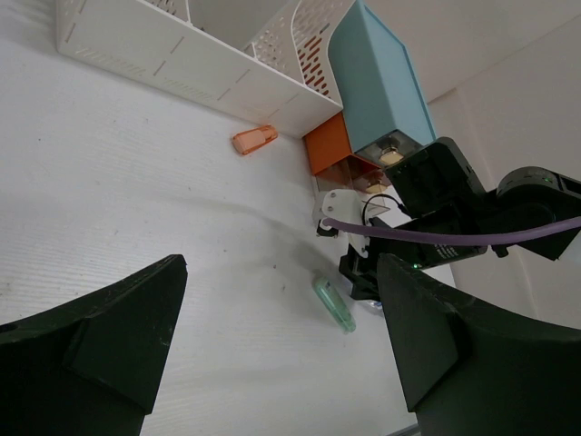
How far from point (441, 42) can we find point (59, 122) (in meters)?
0.772

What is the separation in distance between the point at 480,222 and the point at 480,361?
0.293m

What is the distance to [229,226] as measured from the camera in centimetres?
38.8

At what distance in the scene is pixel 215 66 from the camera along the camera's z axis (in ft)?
1.209

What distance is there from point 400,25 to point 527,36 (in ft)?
1.007

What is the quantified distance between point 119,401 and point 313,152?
1.556 feet

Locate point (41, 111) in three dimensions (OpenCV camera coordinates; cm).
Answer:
(-20.5, -9.1, 28.6)

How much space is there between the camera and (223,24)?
1.294 feet

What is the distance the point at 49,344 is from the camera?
6.8cm

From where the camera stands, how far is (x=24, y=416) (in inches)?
2.56

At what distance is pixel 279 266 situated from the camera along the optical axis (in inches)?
16.62

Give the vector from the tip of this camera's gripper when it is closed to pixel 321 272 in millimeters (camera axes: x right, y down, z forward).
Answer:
(45, 49, 328)

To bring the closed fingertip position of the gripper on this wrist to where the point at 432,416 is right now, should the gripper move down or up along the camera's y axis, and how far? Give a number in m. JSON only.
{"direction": "down", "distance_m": 0.035}

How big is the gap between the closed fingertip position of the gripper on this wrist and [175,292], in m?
0.043

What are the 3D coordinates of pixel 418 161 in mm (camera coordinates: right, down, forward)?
(124, -61, 348)

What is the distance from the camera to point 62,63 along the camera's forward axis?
1.027 feet

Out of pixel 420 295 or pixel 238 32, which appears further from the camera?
pixel 238 32

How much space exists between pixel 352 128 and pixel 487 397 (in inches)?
18.02

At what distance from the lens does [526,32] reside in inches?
30.27

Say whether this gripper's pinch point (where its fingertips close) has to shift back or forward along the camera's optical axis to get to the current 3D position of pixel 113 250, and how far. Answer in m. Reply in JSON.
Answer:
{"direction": "forward", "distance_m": 0.141}

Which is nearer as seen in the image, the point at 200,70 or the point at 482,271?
the point at 200,70

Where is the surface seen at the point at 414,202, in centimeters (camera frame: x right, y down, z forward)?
(12.3, -2.1, 36.0)

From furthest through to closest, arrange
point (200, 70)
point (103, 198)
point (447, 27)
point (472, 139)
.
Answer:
point (472, 139)
point (447, 27)
point (200, 70)
point (103, 198)

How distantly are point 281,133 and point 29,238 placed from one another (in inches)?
13.78

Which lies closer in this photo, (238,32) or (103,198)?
(103,198)

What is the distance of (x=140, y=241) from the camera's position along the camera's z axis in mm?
309

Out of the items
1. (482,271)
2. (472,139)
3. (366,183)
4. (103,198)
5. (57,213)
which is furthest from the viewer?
(472,139)
